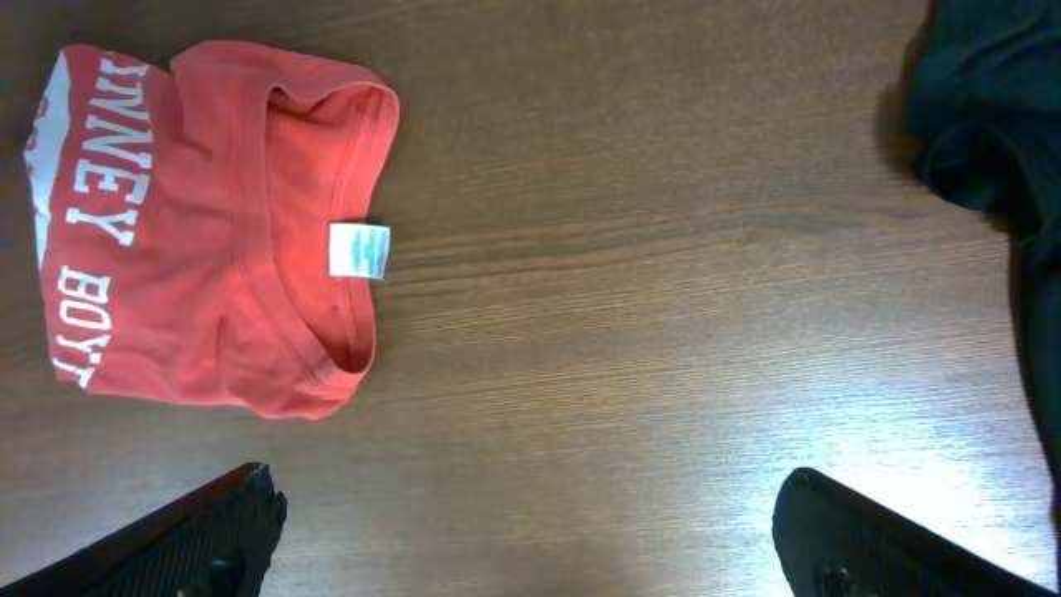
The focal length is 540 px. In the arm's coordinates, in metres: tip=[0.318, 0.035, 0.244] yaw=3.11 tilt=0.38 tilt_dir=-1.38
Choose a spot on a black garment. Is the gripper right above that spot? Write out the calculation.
Black garment: pixel (985, 97)
Where the gripper would land: (563, 328)
Offset right in the picture ≈ 0.234 m
Offset up in the picture ≈ 0.134 m
Picture right, in the arm's axes = (cos(yaw), sin(yaw)) = (cos(3.11), sin(3.11)) = (-1.000, 0.032)
Picture up, in the arm's axes = (-sin(yaw), cos(yaw)) = (-0.032, -1.000)
Move = offset right × picture right + offset up × picture up = 0.234 × (-1.000, 0.032) + 0.134 × (-0.032, -1.000) = (-0.238, -0.127) m
Goal = tip + move = (0.318, 0.035) + (-0.238, -0.127) = (0.080, -0.092) m
Length of the move = √((-0.238)² + (-0.127)²) = 0.270 m
Lined up (within 0.02 m)? 0.270 ≥ 0.02, so no
